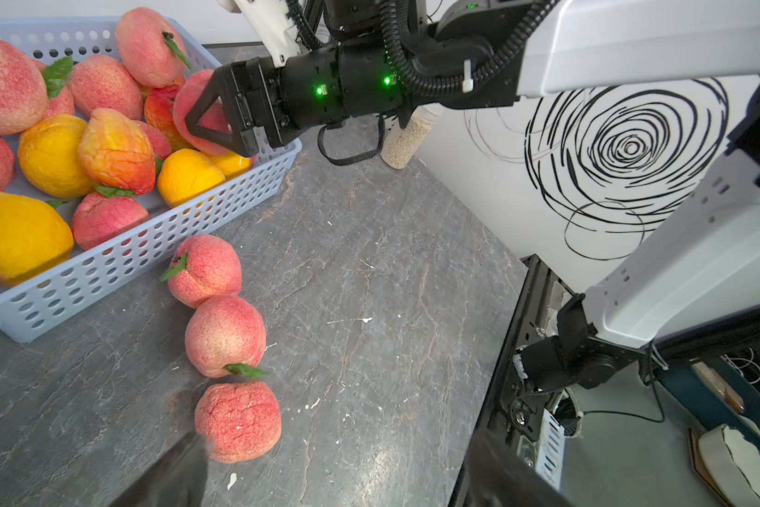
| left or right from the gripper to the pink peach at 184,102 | left |
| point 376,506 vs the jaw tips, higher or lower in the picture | lower |
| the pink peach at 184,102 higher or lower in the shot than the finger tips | higher |
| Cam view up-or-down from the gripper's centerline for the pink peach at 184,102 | up |
